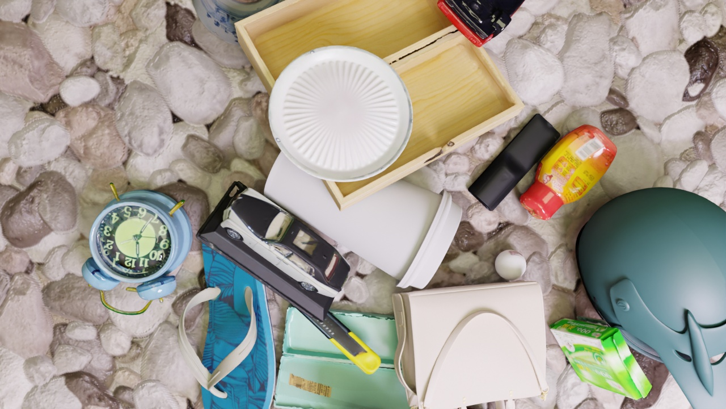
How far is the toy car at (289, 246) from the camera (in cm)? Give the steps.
Opposite edges: (215, 206), (339, 292)
Real size across the view ≈ 18.0 cm
Size in pixels = √((339 - 215)² + (292 - 206)²) = 151 px
Focal length ≈ 520 px
Depth = focal length × real size / size in pixels = 520 × 18.0 / 151 = 62.0 cm
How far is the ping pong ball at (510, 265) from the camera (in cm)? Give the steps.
Opposite edges: (494, 265), (526, 265)
Real size across the view ≈ 4.3 cm
Size in pixels = 526 - 494 = 32 px
Depth = focal length × real size / size in pixels = 520 × 4.3 / 32 = 69.9 cm
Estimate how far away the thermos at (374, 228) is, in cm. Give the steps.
Opposite edges: (263, 191), (452, 241)
Real size across the view ≈ 24.1 cm
Size in pixels = √((452 - 263)² + (241 - 191)²) = 196 px
Depth = focal length × real size / size in pixels = 520 × 24.1 / 196 = 63.9 cm
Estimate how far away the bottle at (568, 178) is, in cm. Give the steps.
Opposite edges: (604, 134), (529, 213)
Real size across the view ≈ 14.4 cm
Size in pixels = √((604 - 529)² + (213 - 134)²) = 109 px
Depth = focal length × real size / size in pixels = 520 × 14.4 / 109 = 68.7 cm
